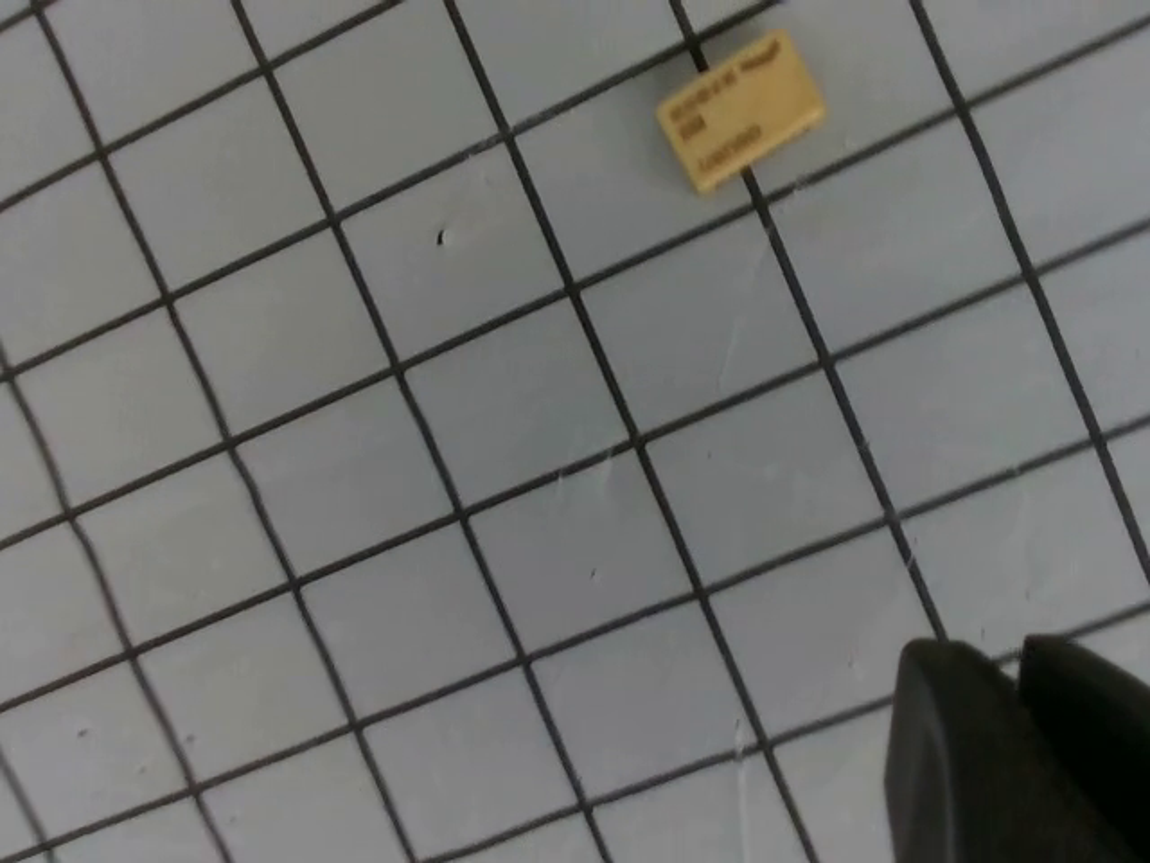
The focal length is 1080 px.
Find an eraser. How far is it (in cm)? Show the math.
Location: (741, 112)
Opposite edges: (675, 152), (807, 68)
Apparent span = sqrt((807 - 675)**2 + (152 - 68)**2) = 156 px
True span ~ 3.6 cm
Distance from the camera = focal length * true span / apparent span = 1080 * 3.6 / 156 = 24.9 cm
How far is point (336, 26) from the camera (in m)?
0.29
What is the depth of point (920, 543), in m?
0.27
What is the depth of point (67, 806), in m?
0.32
